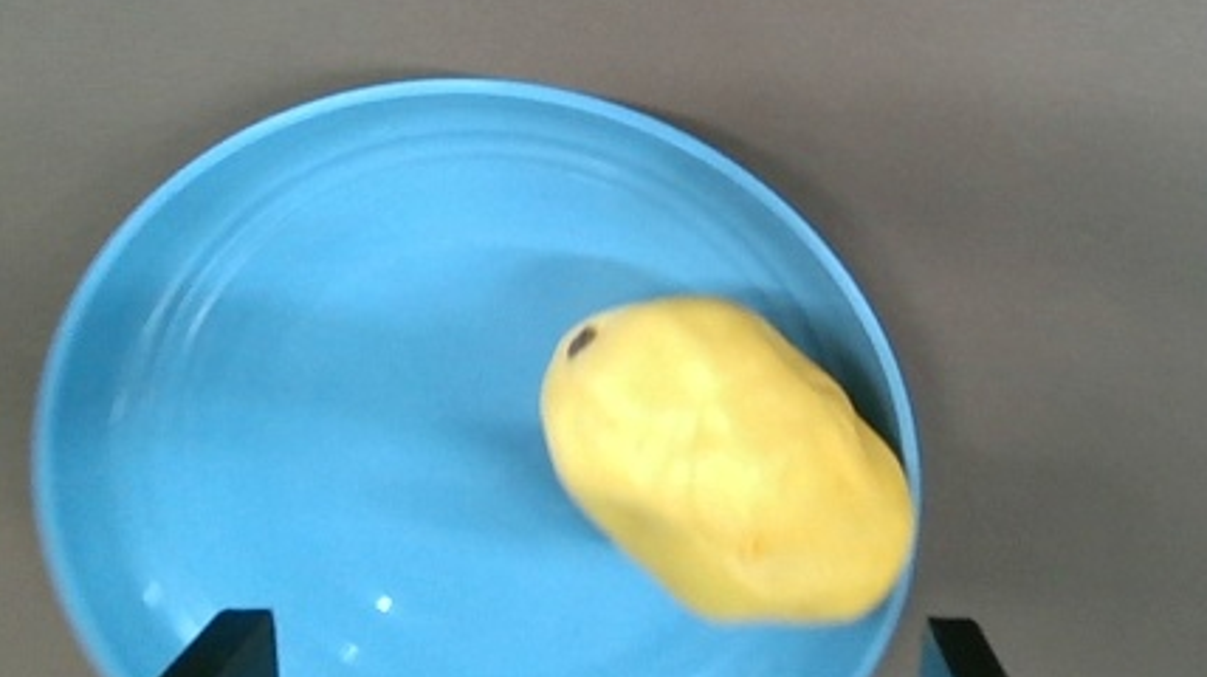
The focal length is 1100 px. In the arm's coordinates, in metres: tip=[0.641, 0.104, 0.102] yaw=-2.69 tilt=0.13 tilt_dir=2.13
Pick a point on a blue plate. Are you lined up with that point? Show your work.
Blue plate: pixel (255, 407)
Where the gripper would land: (619, 487)
Error right in the picture: about -0.088 m
Error up in the picture: about -0.002 m
Picture right, in the arm's axes = (cos(yaw), sin(yaw)) = (cos(-2.69), sin(-2.69)) = (-0.900, -0.436)
Picture up, in the arm's axes = (-sin(yaw), cos(yaw)) = (0.436, -0.900)
Move = error right * picture right + error up * picture up = -0.088 * (-0.900, -0.436) + (-0.002) * (0.436, -0.900) = (0.078, 0.040) m
New position = tip + move = (0.641, 0.104) + (0.078, 0.040) = (0.719, 0.144) m
Length of the move = sqrt(0.078^2 + 0.040^2) = 0.088 m
Lined up (within 0.02 m)? 0.088 >= 0.02, so no
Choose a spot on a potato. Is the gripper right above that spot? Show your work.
Potato: pixel (728, 458)
Where the gripper would land: (619, 487)
Error right in the picture: about 0.021 m
Error up in the picture: about 0.005 m
Picture right, in the arm's axes = (cos(yaw), sin(yaw)) = (cos(-2.69), sin(-2.69)) = (-0.900, -0.436)
Picture up, in the arm's axes = (-sin(yaw), cos(yaw)) = (0.436, -0.900)
Move = error right * picture right + error up * picture up = 0.021 * (-0.900, -0.436) + 0.005 * (0.436, -0.900) = (-0.017, -0.014) m
New position = tip + move = (0.641, 0.104) + (-0.017, -0.014) = (0.624, 0.090) m
Length of the move = sqrt((-0.017)^2 + (-0.014)^2) = 0.022 m
Lined up (within 0.02 m)? 0.022 >= 0.02, so no
